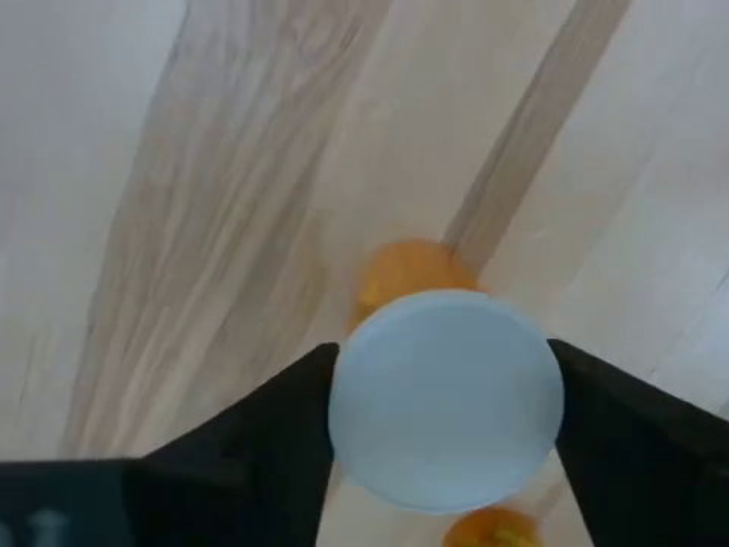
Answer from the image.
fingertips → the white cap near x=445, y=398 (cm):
2
